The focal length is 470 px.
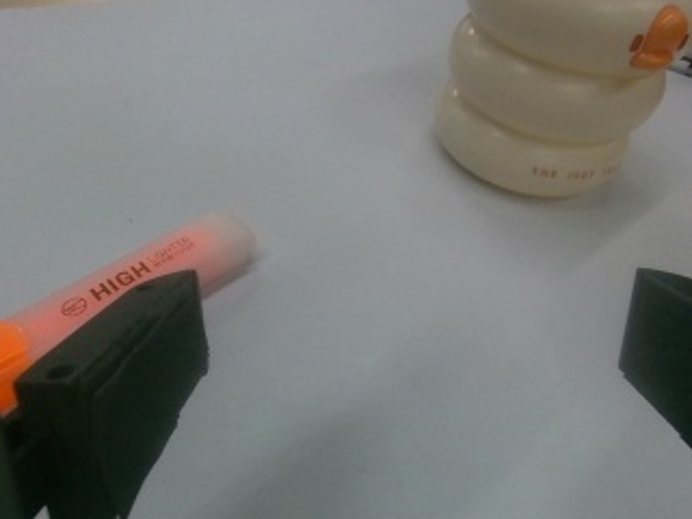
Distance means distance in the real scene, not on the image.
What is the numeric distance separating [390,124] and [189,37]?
156mm

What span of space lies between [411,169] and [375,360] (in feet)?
0.372

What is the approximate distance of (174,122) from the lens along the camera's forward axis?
0.247 metres

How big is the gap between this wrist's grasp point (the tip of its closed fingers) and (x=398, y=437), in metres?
0.058

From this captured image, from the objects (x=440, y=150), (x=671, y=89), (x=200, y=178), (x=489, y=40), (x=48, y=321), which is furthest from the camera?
(x=671, y=89)

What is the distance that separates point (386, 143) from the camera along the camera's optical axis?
252mm

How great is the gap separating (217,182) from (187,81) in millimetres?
97

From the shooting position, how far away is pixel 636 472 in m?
0.142

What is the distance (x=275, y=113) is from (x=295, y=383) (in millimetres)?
164

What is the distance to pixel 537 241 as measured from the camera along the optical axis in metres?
0.210

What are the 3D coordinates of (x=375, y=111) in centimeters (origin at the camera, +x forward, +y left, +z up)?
(27.4, -1.8, 8.7)

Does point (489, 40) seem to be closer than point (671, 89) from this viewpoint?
Yes

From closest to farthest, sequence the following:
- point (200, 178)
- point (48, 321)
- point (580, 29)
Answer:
point (48, 321), point (580, 29), point (200, 178)

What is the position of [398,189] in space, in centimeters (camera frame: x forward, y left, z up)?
(22.6, -2.6, 3.4)

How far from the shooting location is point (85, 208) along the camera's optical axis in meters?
0.199

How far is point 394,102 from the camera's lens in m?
0.283

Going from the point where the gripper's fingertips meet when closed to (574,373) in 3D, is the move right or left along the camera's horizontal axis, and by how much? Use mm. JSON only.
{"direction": "right", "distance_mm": 67}

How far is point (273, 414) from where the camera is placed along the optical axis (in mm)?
146

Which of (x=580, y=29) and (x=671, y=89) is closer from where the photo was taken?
(x=580, y=29)

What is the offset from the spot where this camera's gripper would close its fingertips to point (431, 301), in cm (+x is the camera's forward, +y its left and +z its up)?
(6.9, -1.8, -1.0)

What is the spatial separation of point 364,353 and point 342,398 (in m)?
0.019

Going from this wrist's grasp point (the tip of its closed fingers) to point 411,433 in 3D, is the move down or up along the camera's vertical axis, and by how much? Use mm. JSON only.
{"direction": "down", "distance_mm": 48}

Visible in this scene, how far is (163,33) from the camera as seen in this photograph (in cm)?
31.7

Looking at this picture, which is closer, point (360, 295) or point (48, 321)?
point (48, 321)

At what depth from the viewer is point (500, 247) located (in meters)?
0.205

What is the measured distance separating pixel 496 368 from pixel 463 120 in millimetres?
121

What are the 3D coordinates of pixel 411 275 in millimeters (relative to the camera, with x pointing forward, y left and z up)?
(189, -27, -7)
